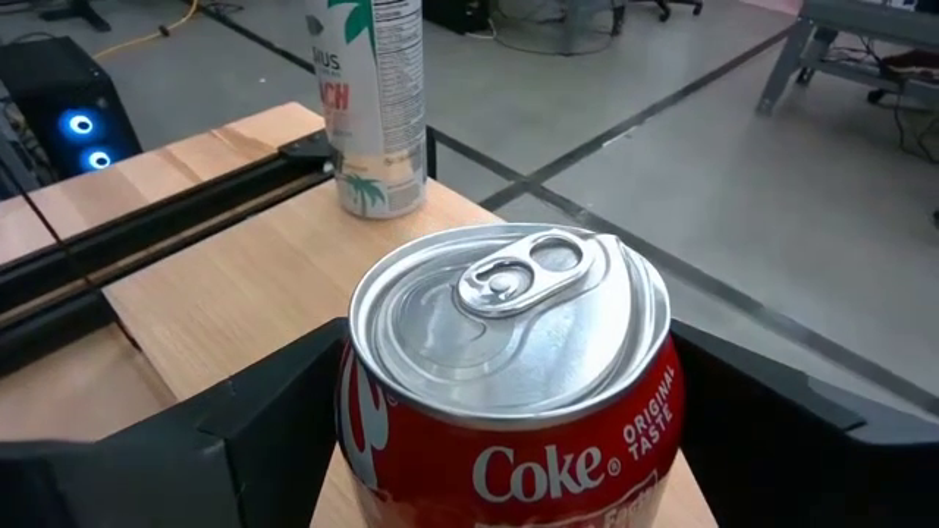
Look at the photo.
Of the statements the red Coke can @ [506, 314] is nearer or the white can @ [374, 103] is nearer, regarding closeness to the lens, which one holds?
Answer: The red Coke can is nearer
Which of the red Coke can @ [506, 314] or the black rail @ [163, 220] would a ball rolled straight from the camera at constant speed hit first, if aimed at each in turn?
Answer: The red Coke can
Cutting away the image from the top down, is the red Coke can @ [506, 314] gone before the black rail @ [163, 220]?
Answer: No
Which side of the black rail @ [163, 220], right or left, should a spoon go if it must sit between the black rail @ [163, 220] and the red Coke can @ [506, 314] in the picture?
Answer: Right
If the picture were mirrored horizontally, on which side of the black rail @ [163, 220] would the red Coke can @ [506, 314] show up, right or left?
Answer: Left
